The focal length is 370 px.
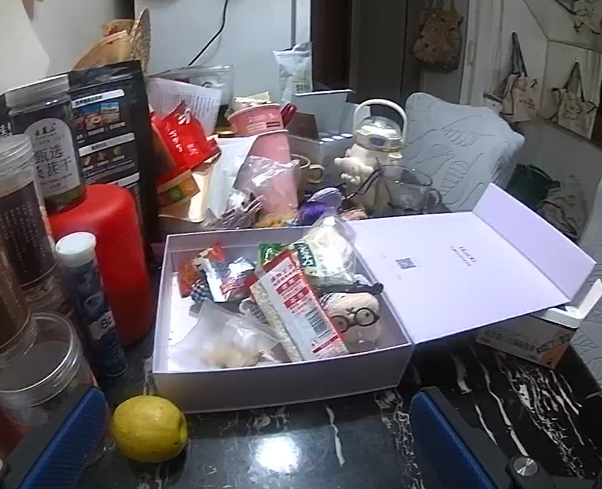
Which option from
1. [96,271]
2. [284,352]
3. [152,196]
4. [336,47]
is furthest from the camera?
[336,47]

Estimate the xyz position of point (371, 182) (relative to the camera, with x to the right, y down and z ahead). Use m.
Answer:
(0.106, -0.093, 0.541)

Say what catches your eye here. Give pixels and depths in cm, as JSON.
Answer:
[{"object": "yellow lemon", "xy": [149, 428], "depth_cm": 22.4}, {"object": "open lilac cardboard box", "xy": [287, 385], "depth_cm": 29.4}]

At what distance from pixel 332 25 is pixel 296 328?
12.904 ft

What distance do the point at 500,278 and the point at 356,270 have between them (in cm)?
17.2

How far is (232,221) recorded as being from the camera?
1.556 feet

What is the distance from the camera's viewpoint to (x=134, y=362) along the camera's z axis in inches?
13.05

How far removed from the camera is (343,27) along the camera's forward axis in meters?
3.453

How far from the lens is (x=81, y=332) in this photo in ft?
0.897

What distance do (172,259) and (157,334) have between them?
171 millimetres

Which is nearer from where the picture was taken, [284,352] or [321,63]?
[284,352]

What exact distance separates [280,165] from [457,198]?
432 mm

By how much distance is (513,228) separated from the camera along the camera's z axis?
0.453 m

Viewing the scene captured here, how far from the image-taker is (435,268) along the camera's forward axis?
39.7 cm

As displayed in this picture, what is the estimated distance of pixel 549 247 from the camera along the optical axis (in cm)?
39.4

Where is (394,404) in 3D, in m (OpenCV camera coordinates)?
(0.091, 0.147, 0.317)

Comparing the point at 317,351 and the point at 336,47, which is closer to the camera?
the point at 317,351

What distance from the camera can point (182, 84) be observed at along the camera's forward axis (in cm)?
56.8
